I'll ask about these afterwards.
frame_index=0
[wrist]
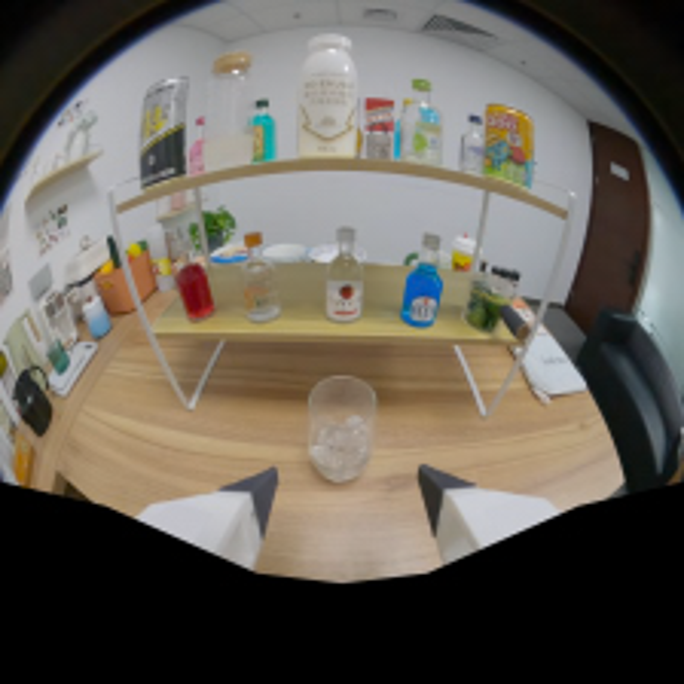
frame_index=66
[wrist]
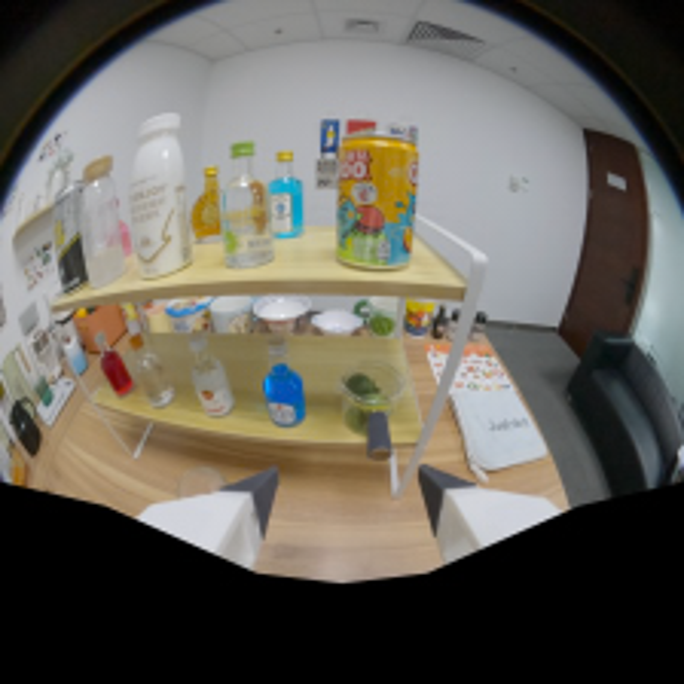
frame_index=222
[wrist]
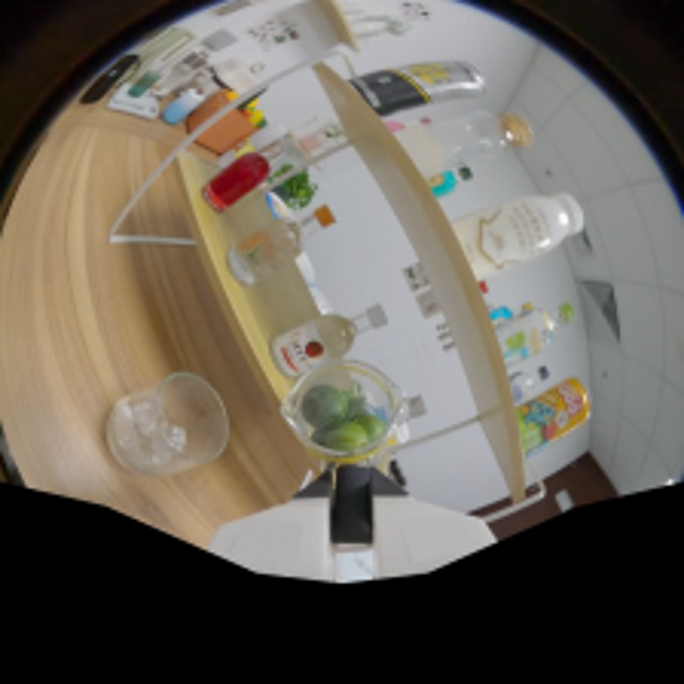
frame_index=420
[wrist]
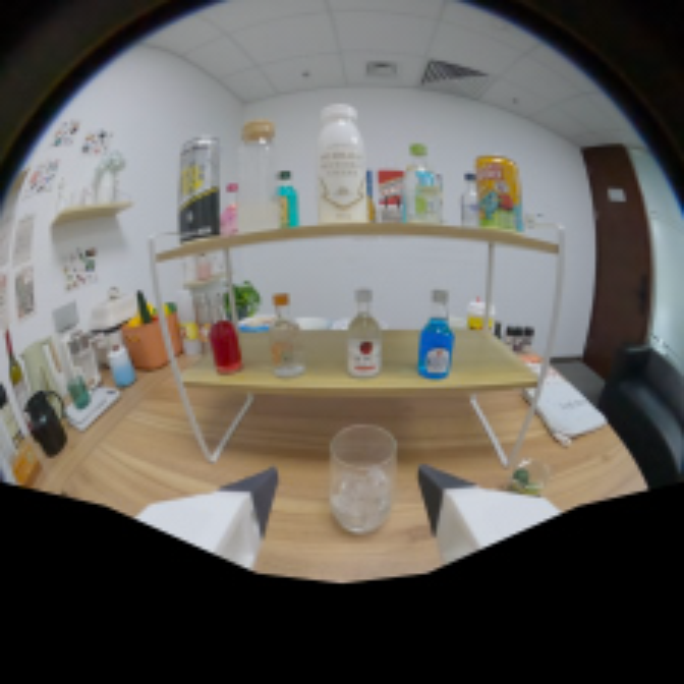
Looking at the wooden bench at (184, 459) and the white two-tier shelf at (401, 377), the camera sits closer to the white two-tier shelf.
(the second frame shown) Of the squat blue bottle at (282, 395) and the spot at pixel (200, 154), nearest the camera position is the squat blue bottle at (282, 395).
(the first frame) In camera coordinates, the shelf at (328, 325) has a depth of 28.5cm.
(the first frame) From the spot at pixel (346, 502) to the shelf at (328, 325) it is 21.1cm.
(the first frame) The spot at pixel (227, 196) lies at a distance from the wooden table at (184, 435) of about 203.2cm.
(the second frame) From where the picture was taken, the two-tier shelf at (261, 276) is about 16.7cm away.
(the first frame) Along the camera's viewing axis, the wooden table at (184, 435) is 33.6cm out.
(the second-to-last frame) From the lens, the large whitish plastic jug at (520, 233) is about 15.3cm away.
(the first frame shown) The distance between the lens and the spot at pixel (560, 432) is 33.1cm.
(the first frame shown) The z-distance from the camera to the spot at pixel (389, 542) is 23.7cm.
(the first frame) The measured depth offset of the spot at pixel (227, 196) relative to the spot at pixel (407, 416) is 135.9cm.
